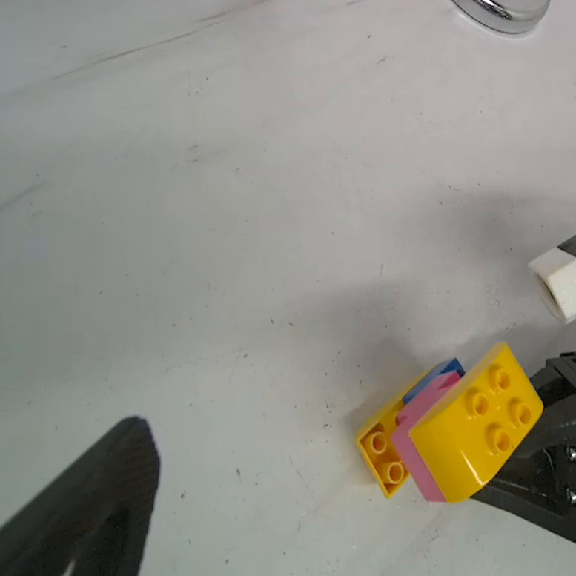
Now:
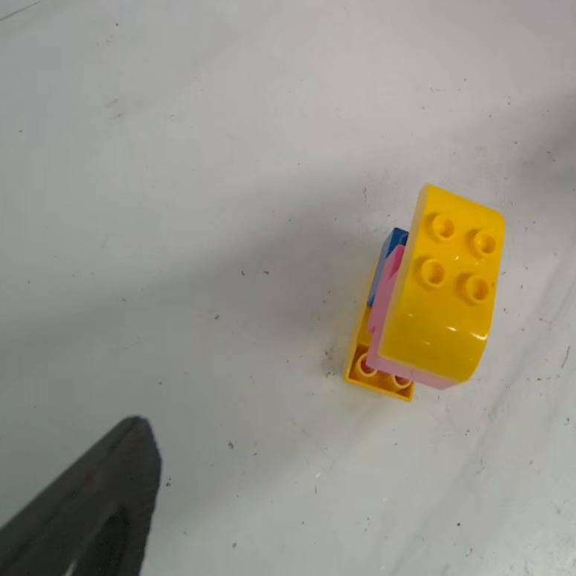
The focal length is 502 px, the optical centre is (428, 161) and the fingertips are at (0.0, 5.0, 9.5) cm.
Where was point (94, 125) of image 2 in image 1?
[173, 165]
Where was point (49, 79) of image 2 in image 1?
[144, 117]
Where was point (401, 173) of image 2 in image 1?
[413, 257]
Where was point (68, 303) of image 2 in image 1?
[127, 318]
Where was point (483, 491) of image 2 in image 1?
[434, 557]
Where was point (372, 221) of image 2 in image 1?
[384, 295]
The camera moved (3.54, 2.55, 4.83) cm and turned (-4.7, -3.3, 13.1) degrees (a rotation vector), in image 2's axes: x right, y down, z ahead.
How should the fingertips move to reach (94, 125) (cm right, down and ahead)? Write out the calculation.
In image 1: (173, 165)
Lens distortion: small
Corrected for the turn = (173, 165) rotated by (4.7, 3.3, -13.1) degrees = (211, 177)
Disparity in x = 211 - 94 = 117 px
Pixels from centre = 211 - 428 = -217 px
Depth = (focal length × move right - pixels from centre × move ahead) / disparity = (502 × 3.54 - (-217) × 4.83) / 117 = (1777.08 - (-1048.11)) / 117 = 2825.19 / 117 = 24.1 cm
Right of the camera ≈ -16.1 cm
Down from the camera ≈ -1.6 cm
Offset = (right, down, depth) - fingertips = (-16.1, -1.6, 24.1) - (0.0, 5.0, 9.5) = (-16.1, -6.6, 14.6) cm
Between the fingers? no
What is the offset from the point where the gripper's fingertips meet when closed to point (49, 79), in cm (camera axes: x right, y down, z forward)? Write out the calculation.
In image 1: (144, 117)
Lens distortion: small
Corrected for the turn = (144, 117) rotated by (4.7, 3.3, -13.1) degrees = (172, 138)
Disparity in x = 172 - 49 = 123 px
Pixels from centre = 172 - 428 = -256 px
Depth = (focal length × move right - pixels from centre × move ahead) / disparity = (502 × 3.54 - (-256) × 4.83) / 123 = (1777.08 - (-1236.48)) / 123 = 3013.56 / 123 = 24.5 cm
Right of the camera ≈ -18.6 cm
Down from the camera ≈ -3.8 cm
Offset = (right, down, depth) - fingertips = (-18.6, -3.8, 24.5) - (0.0, 5.0, 9.5) = (-18.6, -8.8, 15.0) cm
Between the fingers? no
